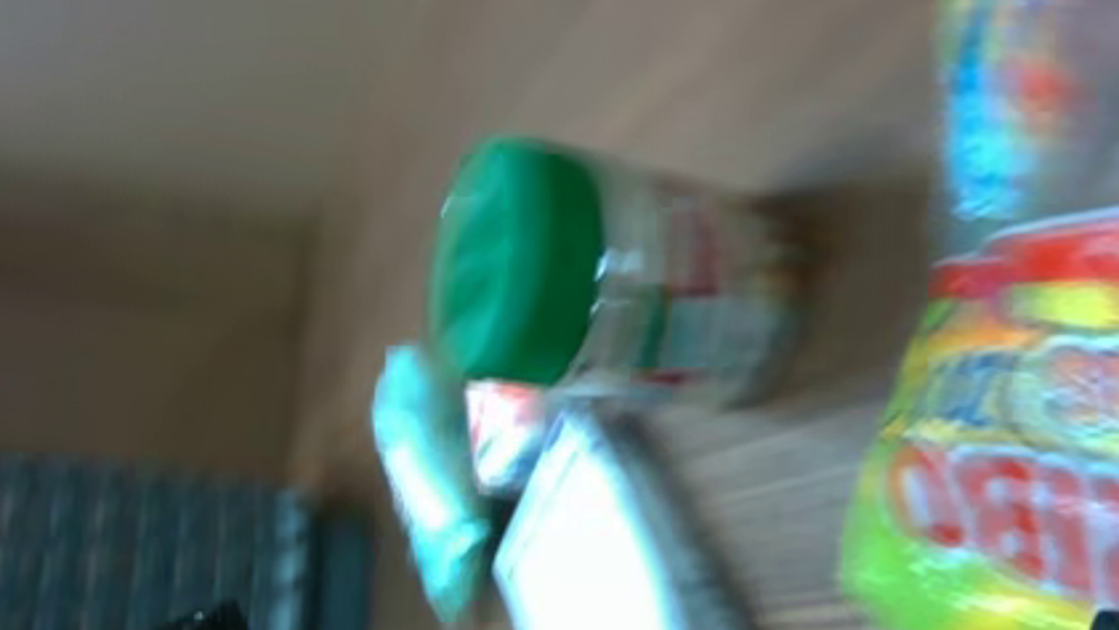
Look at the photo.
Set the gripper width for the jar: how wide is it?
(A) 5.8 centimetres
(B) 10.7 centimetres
A

